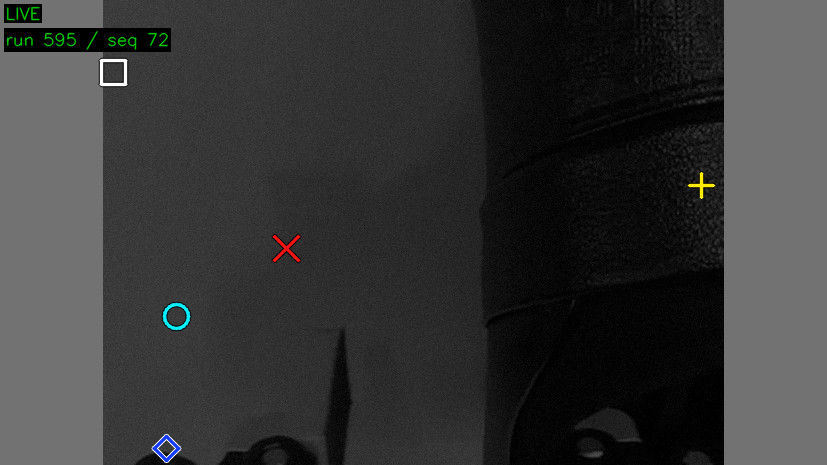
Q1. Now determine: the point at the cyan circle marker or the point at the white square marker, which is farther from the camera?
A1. point at the cyan circle marker

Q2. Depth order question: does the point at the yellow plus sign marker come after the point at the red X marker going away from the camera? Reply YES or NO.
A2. NO

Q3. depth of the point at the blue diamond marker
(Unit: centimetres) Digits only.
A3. 23

